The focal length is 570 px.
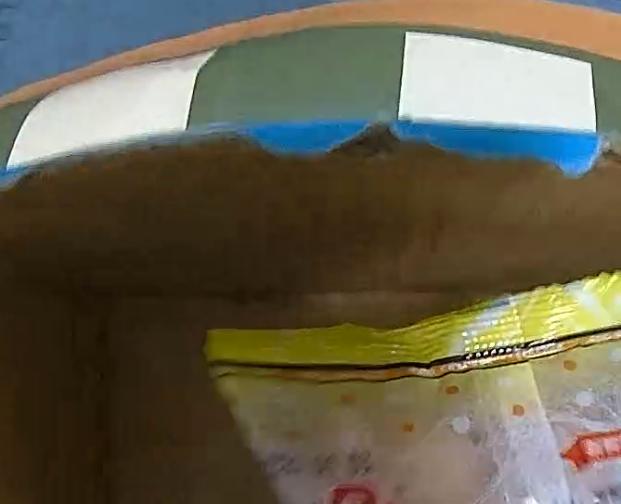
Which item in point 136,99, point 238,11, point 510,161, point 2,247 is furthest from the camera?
point 238,11

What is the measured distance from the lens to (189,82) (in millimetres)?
215

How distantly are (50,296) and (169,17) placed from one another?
58.6cm

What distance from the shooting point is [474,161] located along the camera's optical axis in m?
0.086

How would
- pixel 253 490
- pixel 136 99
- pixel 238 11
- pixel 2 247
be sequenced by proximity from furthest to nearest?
pixel 238 11 → pixel 136 99 → pixel 253 490 → pixel 2 247

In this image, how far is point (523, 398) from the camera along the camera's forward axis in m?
0.097

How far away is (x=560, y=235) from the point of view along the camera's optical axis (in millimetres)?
112

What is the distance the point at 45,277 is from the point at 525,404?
0.128m

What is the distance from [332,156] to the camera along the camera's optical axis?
88 mm

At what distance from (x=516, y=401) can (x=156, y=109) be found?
0.567ft

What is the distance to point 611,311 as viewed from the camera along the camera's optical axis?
0.338 feet

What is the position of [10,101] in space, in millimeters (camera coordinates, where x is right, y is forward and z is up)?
(-149, 246, 80)

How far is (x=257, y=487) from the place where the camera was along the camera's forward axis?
167mm

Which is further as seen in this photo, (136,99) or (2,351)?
(136,99)

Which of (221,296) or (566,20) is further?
(566,20)

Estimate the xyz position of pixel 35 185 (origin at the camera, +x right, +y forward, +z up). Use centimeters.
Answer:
(-5.0, 9.6, 1.5)

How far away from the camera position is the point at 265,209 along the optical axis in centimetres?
11.0

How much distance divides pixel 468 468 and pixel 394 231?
50 mm

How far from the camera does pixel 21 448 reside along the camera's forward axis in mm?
138

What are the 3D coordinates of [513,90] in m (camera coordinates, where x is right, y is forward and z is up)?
(0.075, 0.209, 0.066)

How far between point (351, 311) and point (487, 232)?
0.200ft

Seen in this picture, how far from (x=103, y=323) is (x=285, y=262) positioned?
8.0 centimetres

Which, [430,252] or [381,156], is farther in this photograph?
[430,252]
